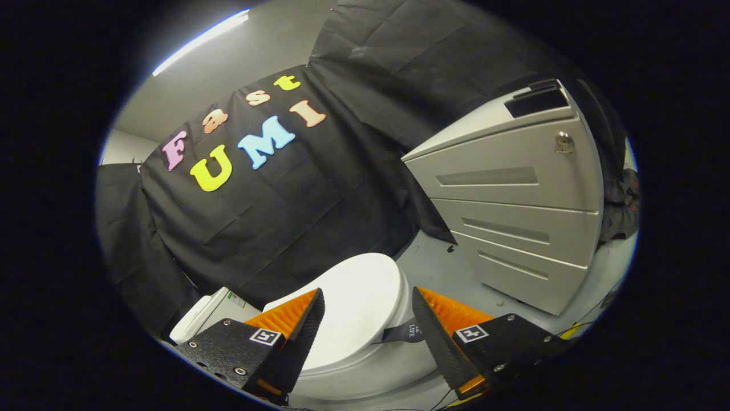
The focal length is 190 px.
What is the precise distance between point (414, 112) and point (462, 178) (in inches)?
30.80

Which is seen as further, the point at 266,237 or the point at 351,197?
the point at 351,197

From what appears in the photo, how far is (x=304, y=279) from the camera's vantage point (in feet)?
3.348

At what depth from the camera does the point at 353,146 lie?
1212 millimetres

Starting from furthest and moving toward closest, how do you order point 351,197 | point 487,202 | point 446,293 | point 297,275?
1. point 351,197
2. point 297,275
3. point 446,293
4. point 487,202

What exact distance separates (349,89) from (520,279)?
55.69 inches

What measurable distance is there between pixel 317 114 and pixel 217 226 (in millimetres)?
1119

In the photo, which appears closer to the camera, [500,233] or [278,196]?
[500,233]

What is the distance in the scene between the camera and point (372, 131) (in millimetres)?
1135

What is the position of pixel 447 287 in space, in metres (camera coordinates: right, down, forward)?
(0.316, 0.356, 0.671)

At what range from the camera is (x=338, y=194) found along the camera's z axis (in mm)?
1159

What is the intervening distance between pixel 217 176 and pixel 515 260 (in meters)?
1.495

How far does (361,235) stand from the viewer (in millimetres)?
1173

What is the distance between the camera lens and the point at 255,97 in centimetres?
100.1

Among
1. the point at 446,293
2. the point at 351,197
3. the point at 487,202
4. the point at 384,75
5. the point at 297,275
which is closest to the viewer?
the point at 487,202

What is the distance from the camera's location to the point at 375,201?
1.226 metres

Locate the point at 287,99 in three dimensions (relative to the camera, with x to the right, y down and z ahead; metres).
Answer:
(-0.661, -1.017, 1.091)

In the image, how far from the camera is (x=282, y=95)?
107.9 cm

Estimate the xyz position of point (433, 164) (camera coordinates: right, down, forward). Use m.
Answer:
(0.119, -0.107, 0.337)

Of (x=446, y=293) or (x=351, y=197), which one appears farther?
(x=351, y=197)

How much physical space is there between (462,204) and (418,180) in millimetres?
135

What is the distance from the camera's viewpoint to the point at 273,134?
1.050m

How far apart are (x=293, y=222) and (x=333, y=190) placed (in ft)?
1.115
